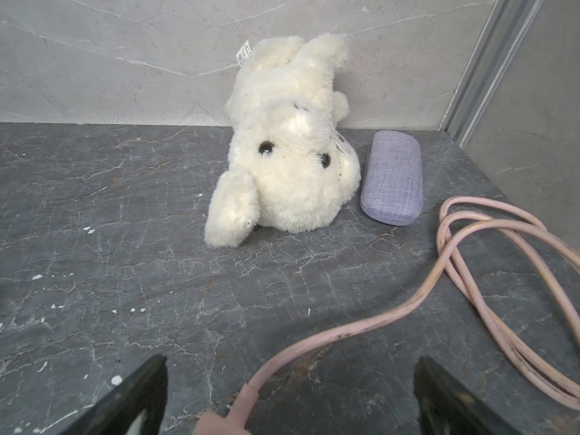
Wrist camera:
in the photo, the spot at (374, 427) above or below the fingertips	below
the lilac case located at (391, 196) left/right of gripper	right
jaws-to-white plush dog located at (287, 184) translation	left by 0 in, up by 1 in, forward by 5 in
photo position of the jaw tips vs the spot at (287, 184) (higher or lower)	lower
